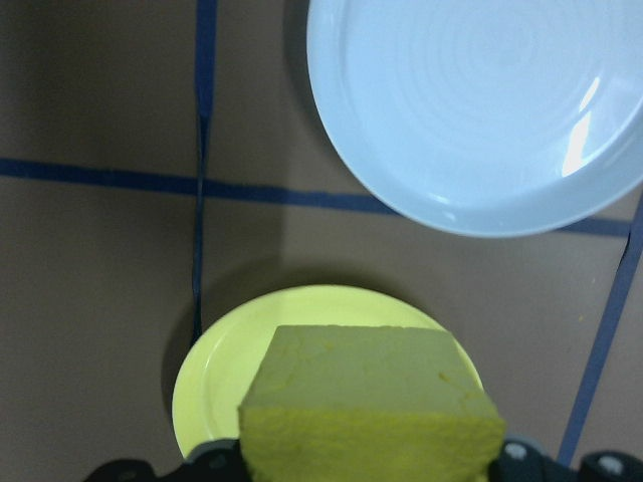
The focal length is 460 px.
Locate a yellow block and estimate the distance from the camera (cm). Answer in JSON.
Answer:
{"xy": [372, 403], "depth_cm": 11.4}

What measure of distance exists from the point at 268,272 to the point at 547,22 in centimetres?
19.6

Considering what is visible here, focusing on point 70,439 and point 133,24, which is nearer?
point 133,24

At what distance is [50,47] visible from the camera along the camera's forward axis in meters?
0.239

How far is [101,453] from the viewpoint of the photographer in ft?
1.063

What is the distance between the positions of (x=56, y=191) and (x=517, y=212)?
0.845 ft

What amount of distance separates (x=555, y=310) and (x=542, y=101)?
12.5 centimetres

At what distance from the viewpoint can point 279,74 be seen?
24.0cm

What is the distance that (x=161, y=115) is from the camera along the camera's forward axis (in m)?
0.248

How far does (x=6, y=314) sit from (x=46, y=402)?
0.067 m

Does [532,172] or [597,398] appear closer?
[532,172]

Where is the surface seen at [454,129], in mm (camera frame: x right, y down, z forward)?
(68, -58, 244)

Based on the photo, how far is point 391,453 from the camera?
113 mm

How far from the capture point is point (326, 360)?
13.3 cm

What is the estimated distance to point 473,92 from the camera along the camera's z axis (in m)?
0.238

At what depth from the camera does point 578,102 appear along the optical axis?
0.238m

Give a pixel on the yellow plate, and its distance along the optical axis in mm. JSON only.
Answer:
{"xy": [216, 386], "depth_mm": 291}

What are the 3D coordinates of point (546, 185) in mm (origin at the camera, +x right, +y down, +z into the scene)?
(119, -30, 251)
